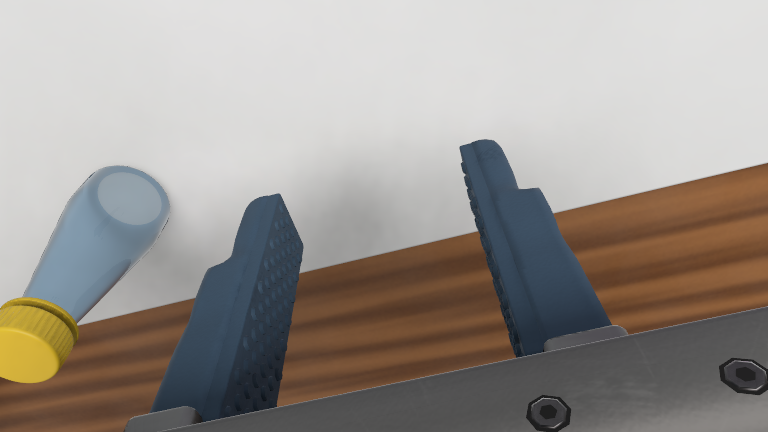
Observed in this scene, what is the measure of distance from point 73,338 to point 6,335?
2.0 cm

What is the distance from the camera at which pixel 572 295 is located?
0.294 feet

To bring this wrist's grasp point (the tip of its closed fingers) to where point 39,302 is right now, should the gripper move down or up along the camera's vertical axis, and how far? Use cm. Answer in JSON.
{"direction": "down", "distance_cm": 3.1}

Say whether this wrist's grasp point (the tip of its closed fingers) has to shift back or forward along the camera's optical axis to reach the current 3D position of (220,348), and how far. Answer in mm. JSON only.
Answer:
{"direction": "back", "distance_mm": 51}

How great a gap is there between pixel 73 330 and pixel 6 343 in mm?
18

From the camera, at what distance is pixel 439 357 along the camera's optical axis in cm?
30.2

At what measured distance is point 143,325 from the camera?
284 millimetres

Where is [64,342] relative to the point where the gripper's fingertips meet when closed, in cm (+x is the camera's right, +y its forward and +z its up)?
(-9.5, 1.0, -4.3)

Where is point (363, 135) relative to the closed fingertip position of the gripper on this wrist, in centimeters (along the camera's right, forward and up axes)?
(-0.6, 6.6, 2.8)

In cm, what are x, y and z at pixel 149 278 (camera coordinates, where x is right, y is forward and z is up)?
(-11.2, 25.9, -3.0)

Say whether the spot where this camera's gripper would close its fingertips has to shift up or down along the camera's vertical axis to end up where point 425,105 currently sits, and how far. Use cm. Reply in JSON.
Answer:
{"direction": "up", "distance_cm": 3.9}

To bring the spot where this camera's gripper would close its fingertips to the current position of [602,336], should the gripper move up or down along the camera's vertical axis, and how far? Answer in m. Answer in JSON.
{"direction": "down", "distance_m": 0.023}

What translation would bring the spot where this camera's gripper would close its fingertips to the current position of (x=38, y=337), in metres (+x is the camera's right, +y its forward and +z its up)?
(-0.098, 0.002, -0.040)

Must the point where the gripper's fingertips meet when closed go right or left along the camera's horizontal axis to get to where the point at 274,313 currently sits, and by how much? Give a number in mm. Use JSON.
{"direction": "left", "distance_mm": 23}

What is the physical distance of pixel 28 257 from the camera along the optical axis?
0.251 meters

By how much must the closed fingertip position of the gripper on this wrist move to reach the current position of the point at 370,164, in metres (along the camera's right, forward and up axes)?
(-0.004, 0.074, 0.017)

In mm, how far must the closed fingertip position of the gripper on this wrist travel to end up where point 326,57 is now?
76

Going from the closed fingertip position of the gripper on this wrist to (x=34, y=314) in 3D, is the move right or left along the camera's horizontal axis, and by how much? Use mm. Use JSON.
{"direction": "left", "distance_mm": 101}

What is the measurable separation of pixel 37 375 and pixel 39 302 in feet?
0.073

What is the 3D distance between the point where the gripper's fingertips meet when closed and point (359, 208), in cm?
8.6
